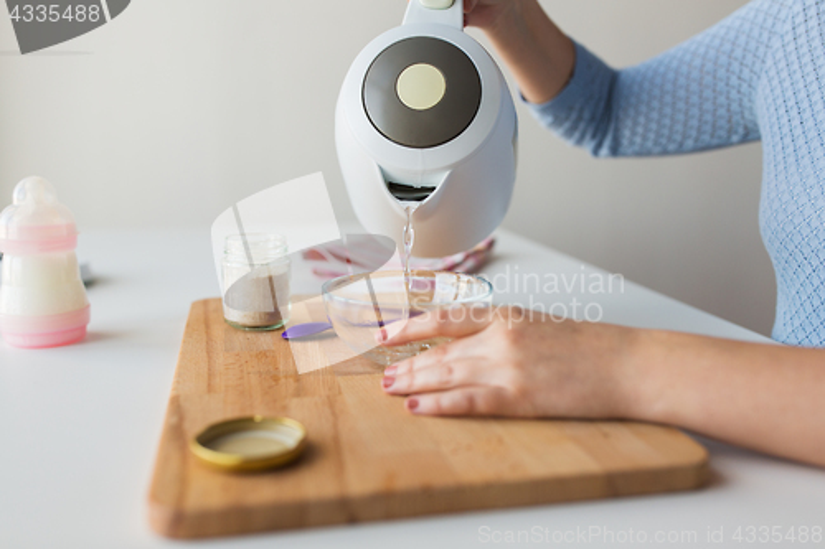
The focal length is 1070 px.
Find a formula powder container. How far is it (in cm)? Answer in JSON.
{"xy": [256, 282], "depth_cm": 89.3}
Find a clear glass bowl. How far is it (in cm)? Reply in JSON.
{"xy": [396, 305], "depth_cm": 87.4}
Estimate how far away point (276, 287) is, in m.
0.899
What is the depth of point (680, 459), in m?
0.660
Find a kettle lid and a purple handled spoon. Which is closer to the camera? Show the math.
Kettle lid: at (421, 91), depth ~ 78.7 cm
Purple handled spoon: at (306, 330), depth ~ 89.0 cm
Depths: 78.7 < 89.0
Answer: kettle lid
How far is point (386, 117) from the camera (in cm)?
78.9
